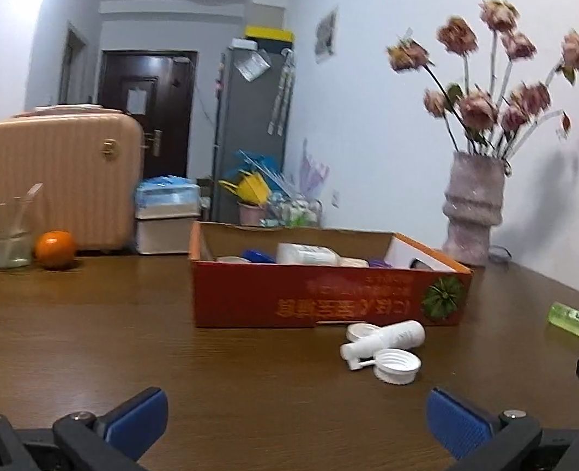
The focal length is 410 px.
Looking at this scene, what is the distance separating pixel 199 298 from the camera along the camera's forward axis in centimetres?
39.6

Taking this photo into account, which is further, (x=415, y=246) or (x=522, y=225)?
(x=522, y=225)

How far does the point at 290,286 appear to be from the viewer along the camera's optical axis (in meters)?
0.41

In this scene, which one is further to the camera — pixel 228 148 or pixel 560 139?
pixel 228 148

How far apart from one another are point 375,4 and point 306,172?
125.6 cm

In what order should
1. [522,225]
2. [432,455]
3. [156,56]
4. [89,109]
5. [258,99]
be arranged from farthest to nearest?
[156,56]
[258,99]
[522,225]
[89,109]
[432,455]

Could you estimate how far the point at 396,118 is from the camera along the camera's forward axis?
5.238ft

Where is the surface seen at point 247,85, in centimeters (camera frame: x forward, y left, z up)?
(312.6, 34.0, 121.1)

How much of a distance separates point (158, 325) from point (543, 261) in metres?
0.86

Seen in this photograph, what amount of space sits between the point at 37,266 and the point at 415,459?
0.59 m

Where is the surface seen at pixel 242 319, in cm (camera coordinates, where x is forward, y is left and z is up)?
(41.0, 4.9, -8.5)

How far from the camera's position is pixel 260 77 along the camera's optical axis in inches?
123.50

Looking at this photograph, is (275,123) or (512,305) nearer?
(512,305)

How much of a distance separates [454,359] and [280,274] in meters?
0.20

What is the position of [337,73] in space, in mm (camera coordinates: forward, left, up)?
(2235, -272, 946)

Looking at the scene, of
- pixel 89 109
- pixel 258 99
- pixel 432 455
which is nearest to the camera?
pixel 432 455

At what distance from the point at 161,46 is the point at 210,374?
4.99 meters

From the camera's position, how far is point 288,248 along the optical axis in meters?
0.59

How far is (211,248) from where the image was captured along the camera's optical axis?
0.61 meters

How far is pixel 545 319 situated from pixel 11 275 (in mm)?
805

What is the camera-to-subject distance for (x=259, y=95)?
316.4 cm

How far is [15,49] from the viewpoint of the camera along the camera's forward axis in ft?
7.05

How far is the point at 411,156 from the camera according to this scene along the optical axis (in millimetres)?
1485
